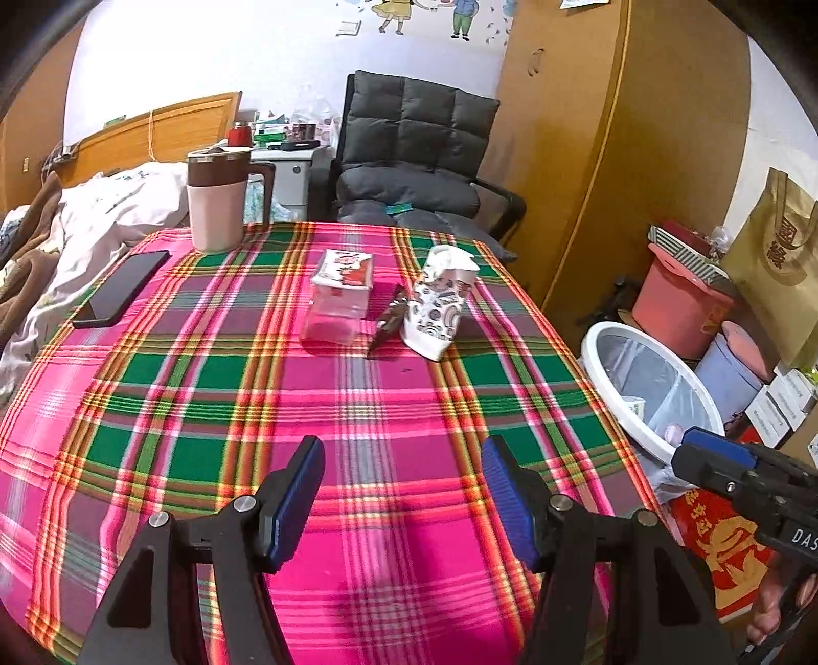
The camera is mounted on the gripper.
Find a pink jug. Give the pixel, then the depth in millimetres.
(214, 204), 294mm
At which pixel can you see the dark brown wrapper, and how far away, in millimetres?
(389, 319), 257mm
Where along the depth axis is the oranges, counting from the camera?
No oranges in view, so I can't say.
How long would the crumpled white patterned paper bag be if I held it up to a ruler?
Best guess, 90mm.
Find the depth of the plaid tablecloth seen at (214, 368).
Its depth is about 206mm.
